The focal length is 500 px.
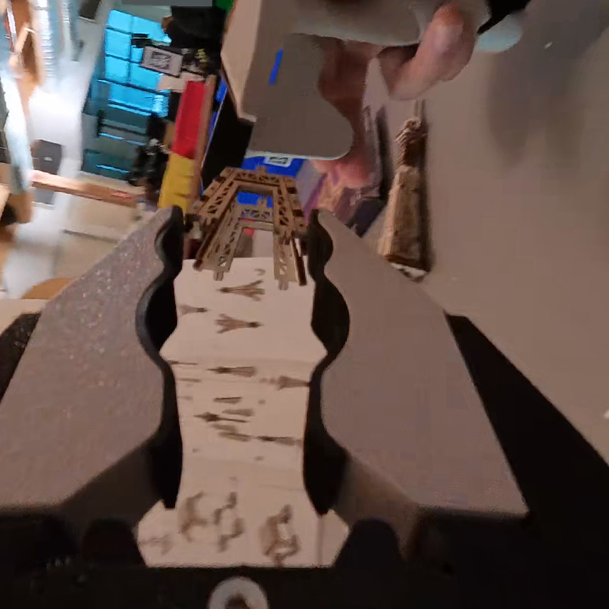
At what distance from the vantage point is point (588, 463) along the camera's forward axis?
76mm

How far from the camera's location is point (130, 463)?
68 millimetres

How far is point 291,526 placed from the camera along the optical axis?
0.380m

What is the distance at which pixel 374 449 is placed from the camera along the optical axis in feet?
0.243

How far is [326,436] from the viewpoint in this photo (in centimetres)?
7.5

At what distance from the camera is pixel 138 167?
2.535 m

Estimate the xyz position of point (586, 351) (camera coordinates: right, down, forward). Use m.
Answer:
(0.097, 0.015, 0.195)

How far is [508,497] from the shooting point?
71 mm

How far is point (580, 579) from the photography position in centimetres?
6.4

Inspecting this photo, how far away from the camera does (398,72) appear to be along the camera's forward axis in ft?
0.740

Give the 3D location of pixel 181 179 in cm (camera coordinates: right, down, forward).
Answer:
(-54.6, -54.5, 207.4)

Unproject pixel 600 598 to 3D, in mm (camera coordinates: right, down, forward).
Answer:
(31, 31, 62)
